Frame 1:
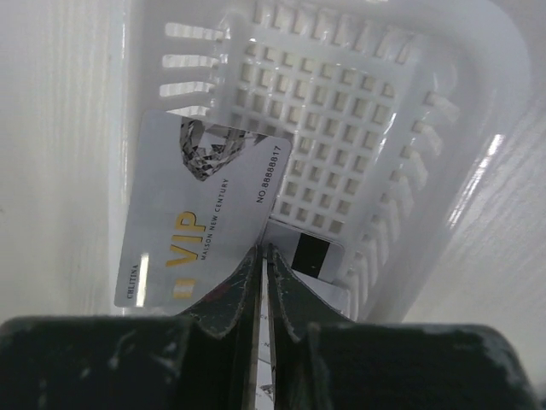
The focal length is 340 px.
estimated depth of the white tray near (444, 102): 4.3 inches
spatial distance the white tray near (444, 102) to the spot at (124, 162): 5.4 inches
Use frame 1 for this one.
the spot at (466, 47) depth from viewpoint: 3.9 inches
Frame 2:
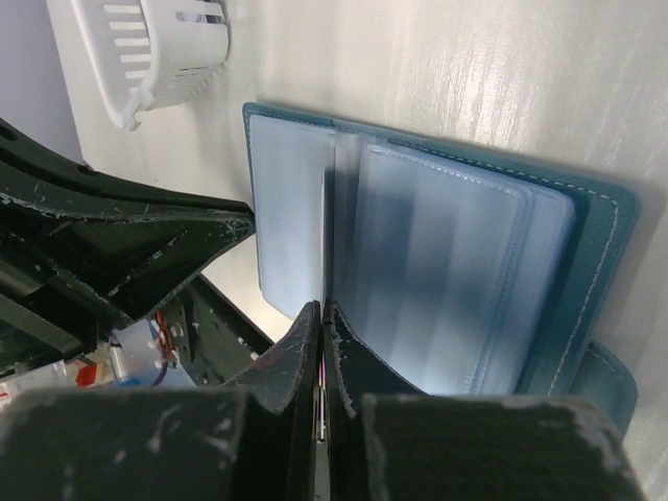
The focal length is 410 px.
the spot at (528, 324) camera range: 4.3 inches
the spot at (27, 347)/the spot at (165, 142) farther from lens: The spot at (165, 142)
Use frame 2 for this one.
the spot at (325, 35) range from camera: 5.8 inches
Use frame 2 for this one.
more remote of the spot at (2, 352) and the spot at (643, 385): The spot at (2, 352)
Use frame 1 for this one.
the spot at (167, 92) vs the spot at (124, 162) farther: The spot at (124, 162)
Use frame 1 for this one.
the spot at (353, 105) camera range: 4.6 inches
